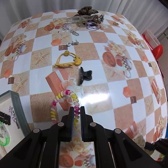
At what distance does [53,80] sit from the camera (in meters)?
0.172

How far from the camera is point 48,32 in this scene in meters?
0.215

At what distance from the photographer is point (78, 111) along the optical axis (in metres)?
0.126

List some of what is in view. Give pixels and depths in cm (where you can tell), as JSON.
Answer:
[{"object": "grey-rimmed white jewelry box", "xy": [17, 107], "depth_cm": 12.0}, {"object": "small silver charm", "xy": [72, 43], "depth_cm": 21.0}, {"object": "patterned checkered counter", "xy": [109, 77], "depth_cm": 19.6}, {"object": "bead", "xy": [67, 60], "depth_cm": 19.2}, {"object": "black snap hair clip", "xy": [2, 117]}, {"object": "silvery sparkly pin", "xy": [12, 114], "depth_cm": 12.3}]

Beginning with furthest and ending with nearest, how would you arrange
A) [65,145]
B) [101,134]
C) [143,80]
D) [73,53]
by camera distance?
[143,80] > [73,53] > [65,145] > [101,134]

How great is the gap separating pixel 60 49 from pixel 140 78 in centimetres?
26.1

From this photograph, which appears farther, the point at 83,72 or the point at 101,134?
the point at 83,72

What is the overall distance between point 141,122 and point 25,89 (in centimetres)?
34.1

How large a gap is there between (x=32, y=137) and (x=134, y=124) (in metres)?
0.239

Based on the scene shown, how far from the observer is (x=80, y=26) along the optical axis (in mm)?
242

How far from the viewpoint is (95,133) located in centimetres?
6.6

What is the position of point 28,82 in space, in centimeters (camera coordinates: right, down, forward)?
(-13.5, -0.5, 16.0)

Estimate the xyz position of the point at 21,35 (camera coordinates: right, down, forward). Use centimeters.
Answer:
(-23.8, -19.7, 19.7)

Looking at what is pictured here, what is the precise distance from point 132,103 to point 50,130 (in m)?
0.210

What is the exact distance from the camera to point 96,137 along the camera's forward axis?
0.060 metres

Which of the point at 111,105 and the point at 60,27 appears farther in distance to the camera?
the point at 60,27

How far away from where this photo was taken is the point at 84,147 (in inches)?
5.50

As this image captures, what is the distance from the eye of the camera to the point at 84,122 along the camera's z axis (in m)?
0.083
